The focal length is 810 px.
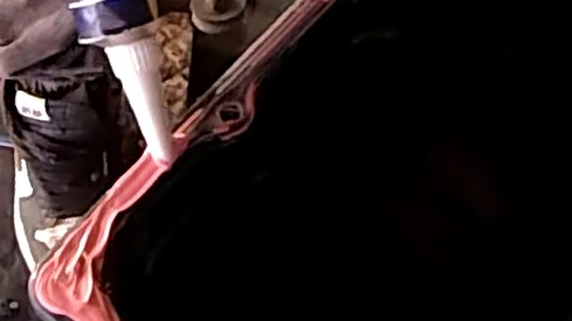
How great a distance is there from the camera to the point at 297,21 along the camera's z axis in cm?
27.5

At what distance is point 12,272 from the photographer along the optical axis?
796 millimetres

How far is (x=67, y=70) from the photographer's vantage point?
2.329 feet

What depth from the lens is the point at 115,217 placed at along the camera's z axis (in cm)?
23.5

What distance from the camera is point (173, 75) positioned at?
86.5 centimetres

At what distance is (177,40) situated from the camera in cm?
88.6

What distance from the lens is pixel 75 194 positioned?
766 millimetres

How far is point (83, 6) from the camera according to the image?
0.726ft
